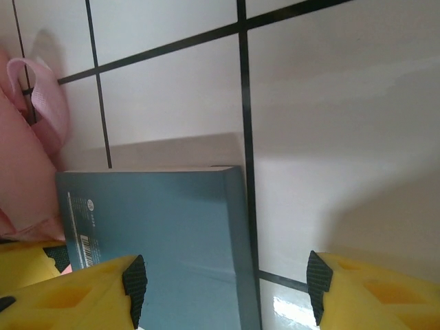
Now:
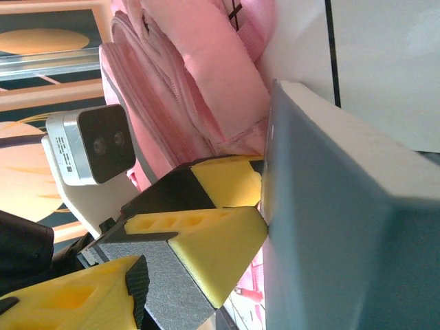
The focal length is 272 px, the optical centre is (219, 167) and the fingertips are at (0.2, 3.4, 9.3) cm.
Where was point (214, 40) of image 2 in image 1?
[5, 140]
